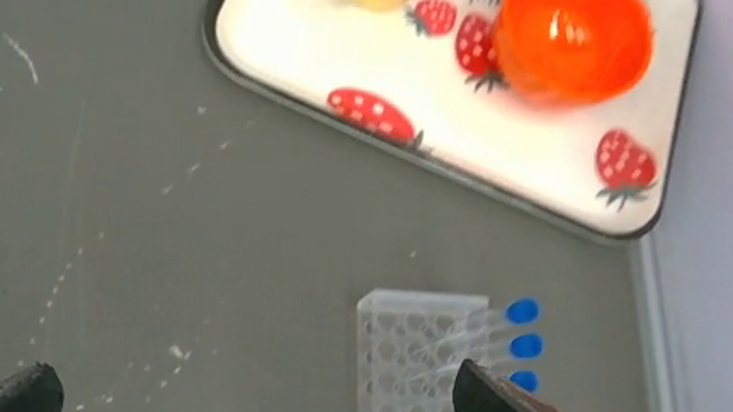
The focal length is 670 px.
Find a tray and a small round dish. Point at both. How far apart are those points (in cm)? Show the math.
Tray: at (388, 77), depth ~ 47.9 cm
Small round dish: at (573, 26), depth ~ 48.1 cm
Offset in the image plane ~ 14.1 cm
Depth offset = 48.1 - 47.9 = 0.2 cm
Straight-line distance = sqrt(offset in the image plane**2 + depth offset**2) = sqrt(14.1**2 + 0.2**2) = 14.1 cm
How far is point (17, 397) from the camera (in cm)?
12.4
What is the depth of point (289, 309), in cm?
43.0
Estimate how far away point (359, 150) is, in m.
0.465
